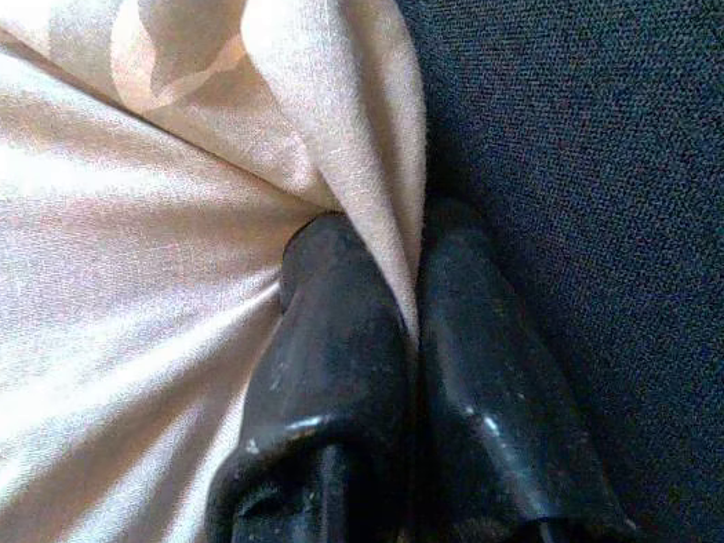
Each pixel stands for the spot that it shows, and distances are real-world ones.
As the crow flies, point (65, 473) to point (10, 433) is 1.0 centimetres.
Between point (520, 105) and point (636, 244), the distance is 2.8 centimetres.
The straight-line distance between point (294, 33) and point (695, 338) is 7.3 centimetres.
